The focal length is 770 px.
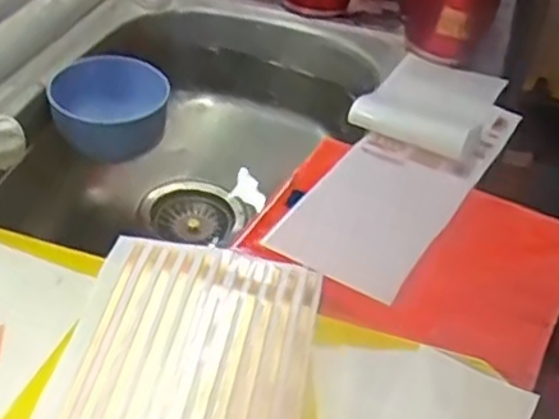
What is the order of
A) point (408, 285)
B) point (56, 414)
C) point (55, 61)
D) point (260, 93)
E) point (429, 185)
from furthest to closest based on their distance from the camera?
1. point (260, 93)
2. point (55, 61)
3. point (429, 185)
4. point (408, 285)
5. point (56, 414)

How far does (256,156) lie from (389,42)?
0.698 feet

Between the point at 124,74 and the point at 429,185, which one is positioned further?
the point at 124,74

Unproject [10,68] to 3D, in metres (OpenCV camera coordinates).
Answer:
(-0.240, -0.126, 0.677)

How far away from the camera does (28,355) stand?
0.447 meters

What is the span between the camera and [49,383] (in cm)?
43.1

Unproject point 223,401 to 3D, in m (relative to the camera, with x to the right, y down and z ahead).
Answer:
(-0.032, 0.110, 0.433)

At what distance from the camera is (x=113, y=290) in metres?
0.494

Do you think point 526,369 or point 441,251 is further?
point 441,251

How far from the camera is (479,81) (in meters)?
0.772

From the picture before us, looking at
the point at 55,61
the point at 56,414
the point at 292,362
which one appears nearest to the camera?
the point at 56,414

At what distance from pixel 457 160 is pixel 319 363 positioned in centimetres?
26.9

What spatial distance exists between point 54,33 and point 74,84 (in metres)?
0.053

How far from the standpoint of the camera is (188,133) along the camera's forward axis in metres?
0.787

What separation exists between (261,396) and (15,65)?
16.02 inches

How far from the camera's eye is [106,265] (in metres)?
0.510

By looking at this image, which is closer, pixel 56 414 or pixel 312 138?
pixel 56 414

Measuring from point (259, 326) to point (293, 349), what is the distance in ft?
0.086

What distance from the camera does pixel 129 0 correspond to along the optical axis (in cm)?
84.7

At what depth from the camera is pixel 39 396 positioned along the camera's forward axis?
0.426 meters

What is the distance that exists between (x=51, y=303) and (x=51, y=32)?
1.147 feet

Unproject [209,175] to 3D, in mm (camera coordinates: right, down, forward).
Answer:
(-71, -34, 773)

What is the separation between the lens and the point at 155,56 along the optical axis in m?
0.880
